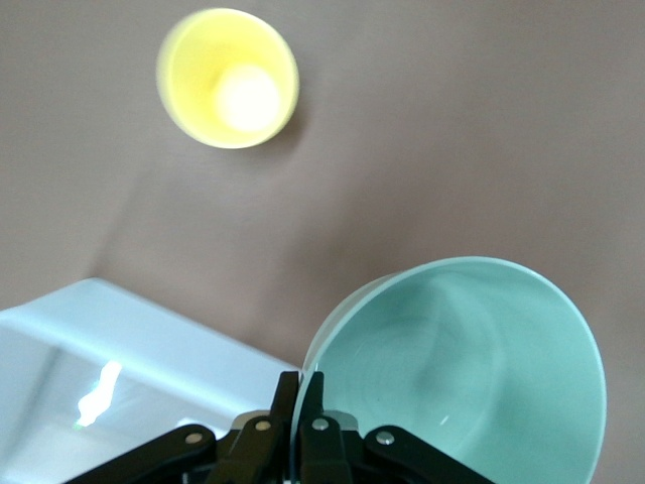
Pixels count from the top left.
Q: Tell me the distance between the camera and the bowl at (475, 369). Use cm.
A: 19.8
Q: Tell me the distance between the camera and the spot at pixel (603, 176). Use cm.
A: 33.6
